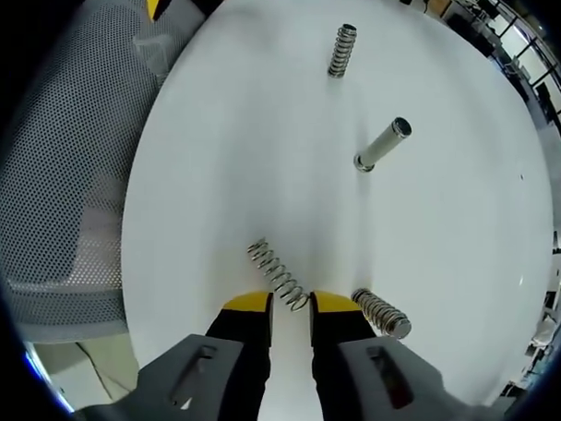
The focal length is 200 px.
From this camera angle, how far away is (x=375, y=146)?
0.106 meters

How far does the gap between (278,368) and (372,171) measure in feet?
0.557

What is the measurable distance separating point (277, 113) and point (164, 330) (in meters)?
0.203

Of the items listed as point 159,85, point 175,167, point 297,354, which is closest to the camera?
point 297,354

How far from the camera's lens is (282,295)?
0.118 meters

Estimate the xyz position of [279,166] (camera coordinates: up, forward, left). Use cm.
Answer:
(3.1, 13.6, 0.1)

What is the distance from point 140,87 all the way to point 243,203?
0.650 ft

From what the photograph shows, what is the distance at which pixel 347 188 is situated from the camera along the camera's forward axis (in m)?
0.134

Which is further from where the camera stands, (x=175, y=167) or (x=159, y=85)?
(x=159, y=85)

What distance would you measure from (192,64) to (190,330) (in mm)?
259

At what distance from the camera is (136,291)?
0.408 feet

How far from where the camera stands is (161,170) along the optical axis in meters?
0.138

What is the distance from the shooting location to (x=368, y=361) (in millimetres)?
43

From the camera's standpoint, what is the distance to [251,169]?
13.6 cm

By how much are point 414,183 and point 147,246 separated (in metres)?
0.225

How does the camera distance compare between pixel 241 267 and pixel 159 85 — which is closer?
pixel 241 267

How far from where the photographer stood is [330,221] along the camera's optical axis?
0.429 feet

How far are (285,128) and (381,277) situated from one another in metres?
0.133

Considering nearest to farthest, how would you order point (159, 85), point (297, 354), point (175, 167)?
point (297, 354) → point (175, 167) → point (159, 85)

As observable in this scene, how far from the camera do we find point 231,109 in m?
0.144

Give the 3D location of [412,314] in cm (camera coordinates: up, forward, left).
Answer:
(-8.8, 11.9, -11.0)

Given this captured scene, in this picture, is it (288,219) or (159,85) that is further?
(159,85)

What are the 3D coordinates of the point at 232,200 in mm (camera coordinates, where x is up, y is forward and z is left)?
(7, 134, 34)
